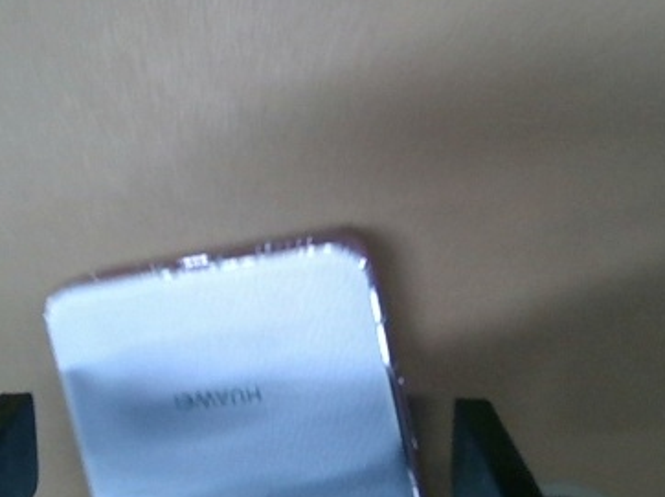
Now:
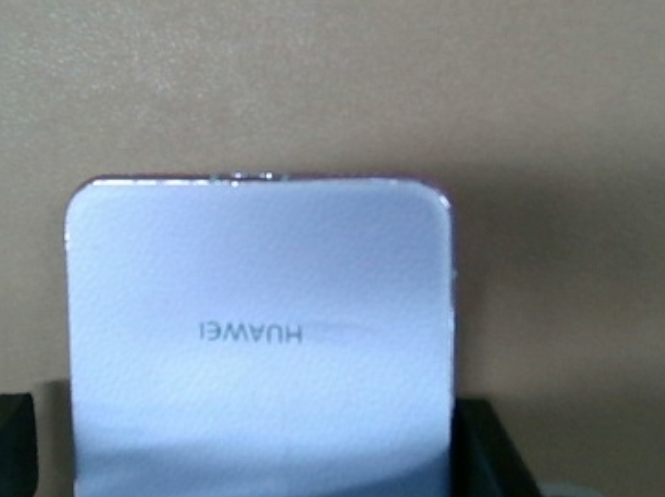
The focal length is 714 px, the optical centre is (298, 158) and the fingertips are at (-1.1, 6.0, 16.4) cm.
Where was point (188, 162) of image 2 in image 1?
[146, 243]
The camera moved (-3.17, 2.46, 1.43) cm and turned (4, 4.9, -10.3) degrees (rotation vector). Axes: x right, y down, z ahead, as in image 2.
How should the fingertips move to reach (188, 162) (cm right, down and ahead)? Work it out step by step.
Same point in image 1: (146, 243)
Lens distortion: small
Corrected for the turn = (146, 243) rotated by (-4, -4.9, 10.3) degrees = (61, 261)
Disparity in x = 61 - 188 = -127 px
Pixels from centre = 61 - 298 = -237 px
Depth = (focal length * move right - pixels from centre * move ahead) / disparity = (714 * (-3.17) - (-237) * 1.43) / (-127) = (-2263.38 - (-338.91)) / (-127) = -1924.47 / (-127) = 15.2 cm
Right of the camera = (x - centre x) * depth / focal length = (188 - 298) * 15.2 / 714 = -2.3 cm
Down from the camera = (y - centre y) * depth / focal length = (162 - 158) * 15.2 / 714 = 0.1 cm
Offset = (right, down, depth) - fingertips = (-2.3, 0.1, 15.2) - (-1.1, 6.0, 16.4) = (-1.2, -5.9, -1.2) cm
Between the fingers? no
